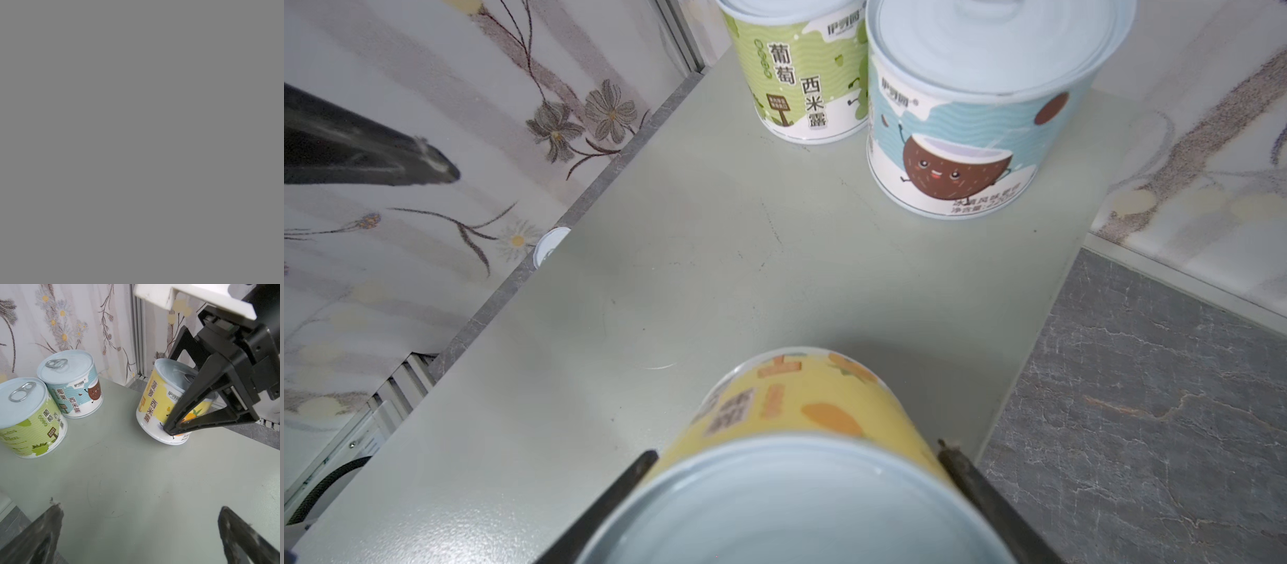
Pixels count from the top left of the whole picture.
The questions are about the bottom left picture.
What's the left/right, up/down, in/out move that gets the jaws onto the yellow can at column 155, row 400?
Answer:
Go 0.7 in to the right, 1.3 in up and 3.7 in forward.
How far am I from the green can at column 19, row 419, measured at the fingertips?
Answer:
I'd put it at 5.8 in.
